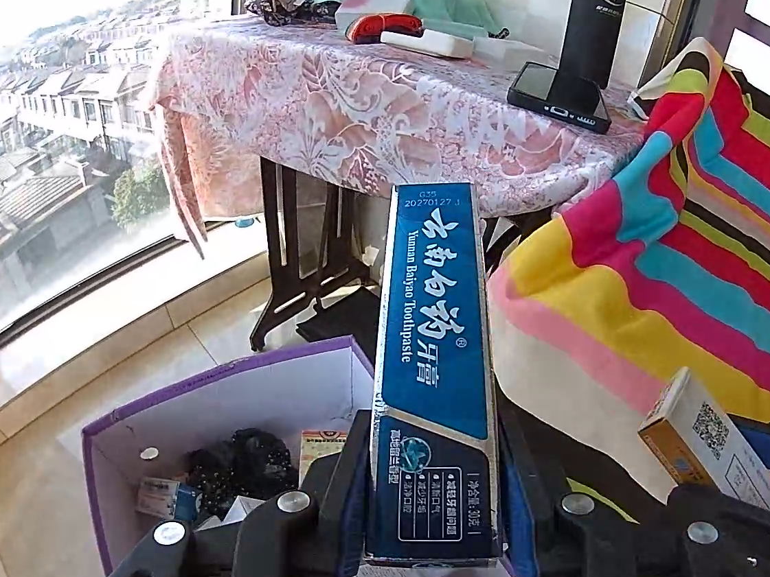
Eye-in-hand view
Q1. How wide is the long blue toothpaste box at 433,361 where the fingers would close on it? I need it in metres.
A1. 0.028

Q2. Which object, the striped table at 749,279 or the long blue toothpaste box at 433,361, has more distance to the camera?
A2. striped table

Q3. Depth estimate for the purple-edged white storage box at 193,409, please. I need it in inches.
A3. 11.6

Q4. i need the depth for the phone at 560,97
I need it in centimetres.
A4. 29.2

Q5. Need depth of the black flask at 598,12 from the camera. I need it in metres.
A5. 0.370

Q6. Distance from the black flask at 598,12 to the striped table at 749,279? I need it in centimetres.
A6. 33.7

